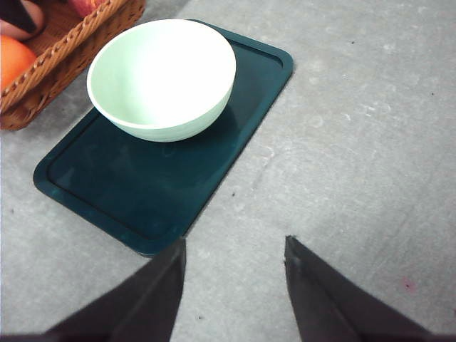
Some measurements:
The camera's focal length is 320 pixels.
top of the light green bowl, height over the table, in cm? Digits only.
6.5
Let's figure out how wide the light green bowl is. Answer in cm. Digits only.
12.9
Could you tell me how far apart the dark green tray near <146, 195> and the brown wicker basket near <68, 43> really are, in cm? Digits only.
17.1
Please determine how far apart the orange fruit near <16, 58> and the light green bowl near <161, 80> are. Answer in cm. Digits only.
14.1
